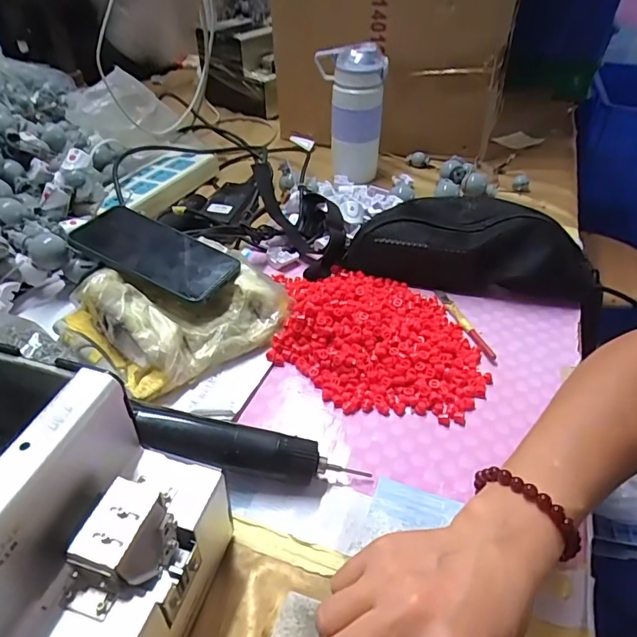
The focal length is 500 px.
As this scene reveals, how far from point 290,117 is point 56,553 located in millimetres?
948

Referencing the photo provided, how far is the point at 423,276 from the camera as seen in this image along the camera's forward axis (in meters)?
0.58

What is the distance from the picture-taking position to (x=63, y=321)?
1.644ft

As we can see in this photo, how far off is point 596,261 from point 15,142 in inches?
47.76

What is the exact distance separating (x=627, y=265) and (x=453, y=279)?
88.0cm

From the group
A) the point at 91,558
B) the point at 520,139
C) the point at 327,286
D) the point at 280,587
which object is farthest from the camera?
the point at 520,139

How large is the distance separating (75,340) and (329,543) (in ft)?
1.00

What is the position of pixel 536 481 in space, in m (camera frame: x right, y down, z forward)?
(0.120, 0.090, 0.276)

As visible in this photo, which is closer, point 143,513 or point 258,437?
point 143,513

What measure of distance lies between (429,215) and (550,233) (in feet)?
0.45

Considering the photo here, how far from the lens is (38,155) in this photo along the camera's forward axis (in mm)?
687

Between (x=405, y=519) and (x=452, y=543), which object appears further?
(x=405, y=519)

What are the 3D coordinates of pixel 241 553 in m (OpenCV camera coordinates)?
(-0.053, 0.161, 0.344)

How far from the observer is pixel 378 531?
356 mm

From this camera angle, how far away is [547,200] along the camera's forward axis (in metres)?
0.81

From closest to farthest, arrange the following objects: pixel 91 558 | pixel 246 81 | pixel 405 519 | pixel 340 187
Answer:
pixel 91 558, pixel 405 519, pixel 340 187, pixel 246 81

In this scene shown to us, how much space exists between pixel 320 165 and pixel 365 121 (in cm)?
15.8

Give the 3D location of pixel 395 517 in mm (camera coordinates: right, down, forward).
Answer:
(56, 144, 364)

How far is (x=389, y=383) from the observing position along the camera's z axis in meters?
0.46

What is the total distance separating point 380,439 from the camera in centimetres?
42.1

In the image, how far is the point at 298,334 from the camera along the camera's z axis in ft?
1.65

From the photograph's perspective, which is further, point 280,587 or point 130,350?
point 130,350

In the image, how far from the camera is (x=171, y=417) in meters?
0.38
